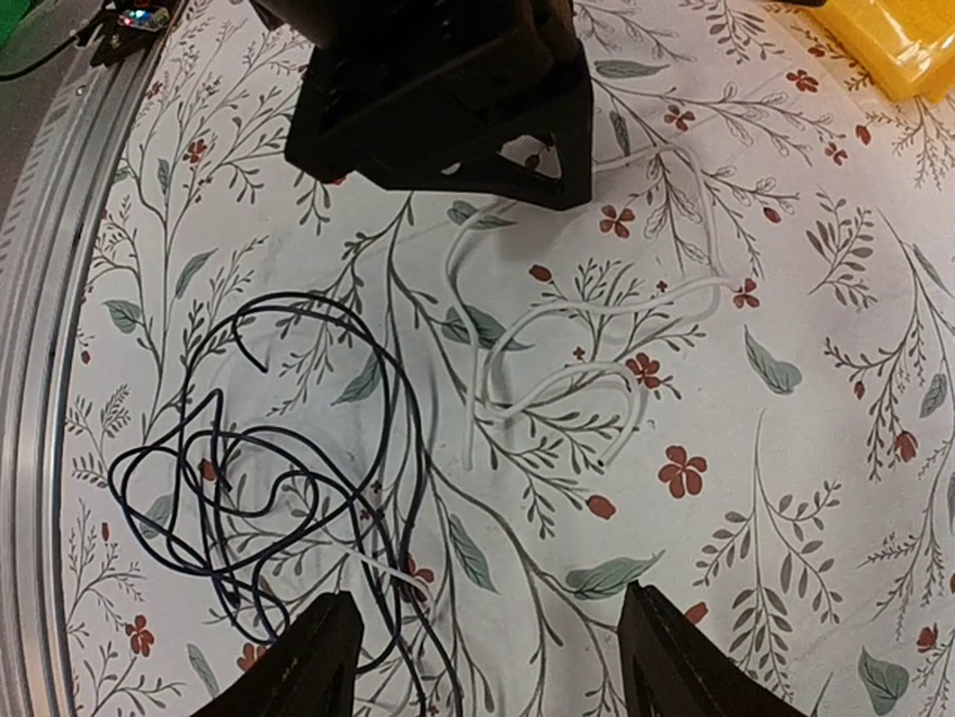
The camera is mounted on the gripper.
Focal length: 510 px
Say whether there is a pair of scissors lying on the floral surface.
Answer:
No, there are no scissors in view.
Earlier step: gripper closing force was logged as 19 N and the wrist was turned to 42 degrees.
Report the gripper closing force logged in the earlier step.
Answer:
19 N
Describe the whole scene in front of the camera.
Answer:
A tangled dark cord and some loose white cord lie on a pale surface printed with red flowers and grey-green leaves. A long silvery strip runs along the left side, a black object juts in from the top, and something bright yellow sits in the upper right corner. Two dark ridged gripper fingers reach in from the bottom edge.
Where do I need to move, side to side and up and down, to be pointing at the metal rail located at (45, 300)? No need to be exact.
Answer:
Left 252 millimeters, then up 22 millimeters.
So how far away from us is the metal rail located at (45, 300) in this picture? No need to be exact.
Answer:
219 millimeters.
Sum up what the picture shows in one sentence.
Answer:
A gripper is poised over a flower-patterned surface with dark and white cords strewn across it.
